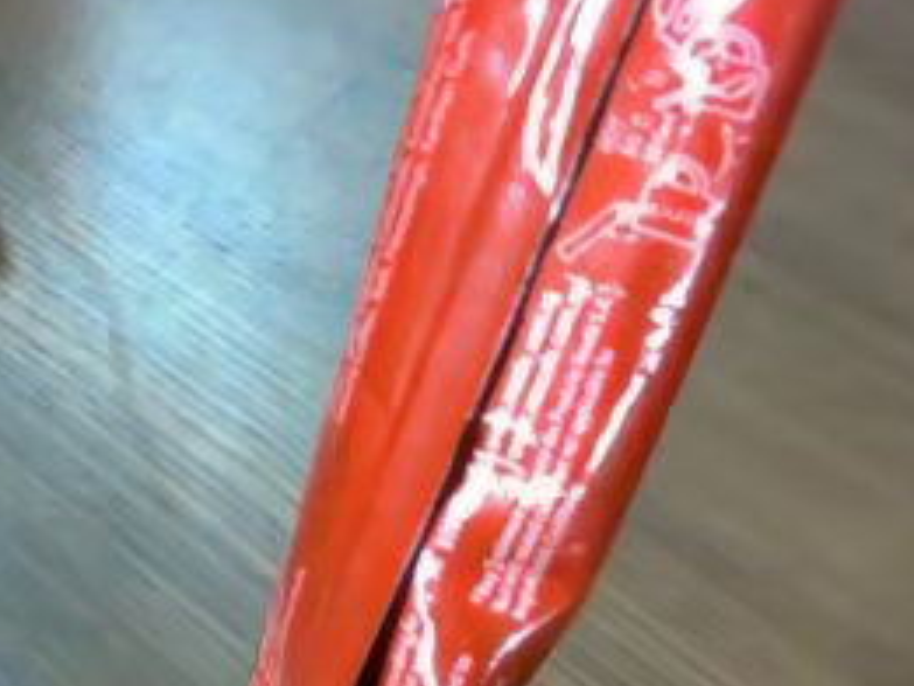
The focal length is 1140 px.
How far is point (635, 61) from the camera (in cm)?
7.0
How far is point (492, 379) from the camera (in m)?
0.076
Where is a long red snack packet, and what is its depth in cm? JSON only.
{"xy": [579, 173], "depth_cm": 7.2}
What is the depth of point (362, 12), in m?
0.262
